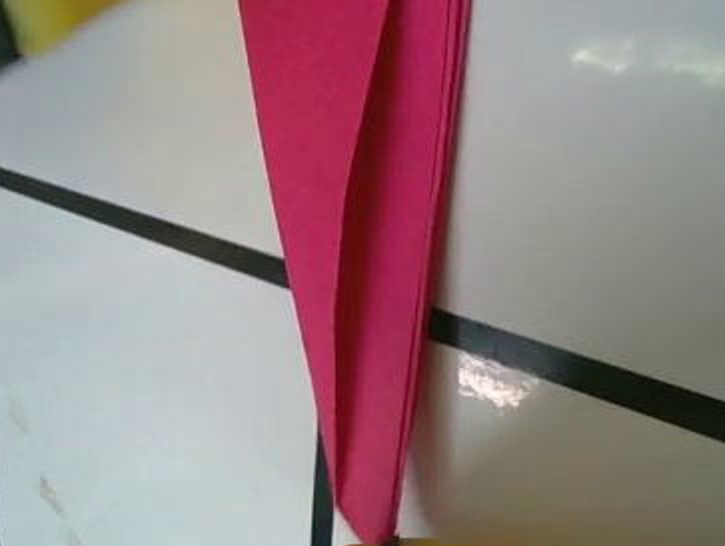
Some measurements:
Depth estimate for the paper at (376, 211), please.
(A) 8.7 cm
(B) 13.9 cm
(A) 8.7 cm
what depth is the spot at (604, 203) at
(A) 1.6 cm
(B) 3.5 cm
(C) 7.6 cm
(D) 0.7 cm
(C) 7.6 cm
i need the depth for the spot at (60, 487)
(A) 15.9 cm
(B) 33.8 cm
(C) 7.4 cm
(A) 15.9 cm
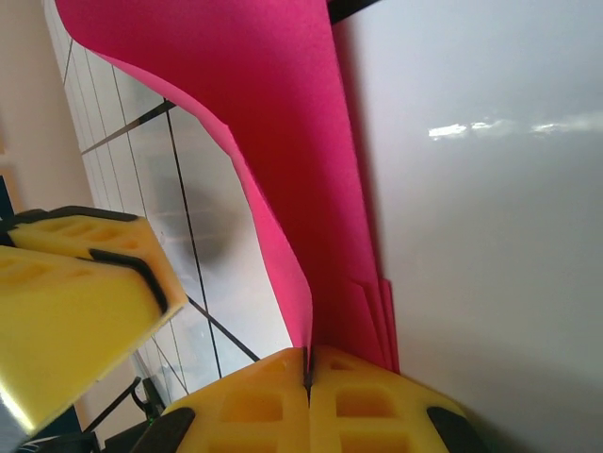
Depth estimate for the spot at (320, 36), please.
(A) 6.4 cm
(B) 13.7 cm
(A) 6.4 cm
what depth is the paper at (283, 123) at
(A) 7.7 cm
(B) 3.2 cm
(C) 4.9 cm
(A) 7.7 cm
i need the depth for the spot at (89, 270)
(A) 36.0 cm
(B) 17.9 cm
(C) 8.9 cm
(C) 8.9 cm
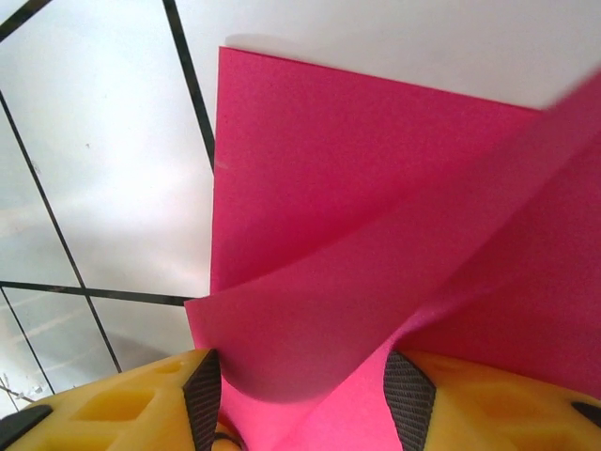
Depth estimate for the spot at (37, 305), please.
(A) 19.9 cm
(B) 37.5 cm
(A) 19.9 cm
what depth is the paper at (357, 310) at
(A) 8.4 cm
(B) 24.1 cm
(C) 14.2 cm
(A) 8.4 cm
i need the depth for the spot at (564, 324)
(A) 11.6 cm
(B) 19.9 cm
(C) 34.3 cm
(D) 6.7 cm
(D) 6.7 cm
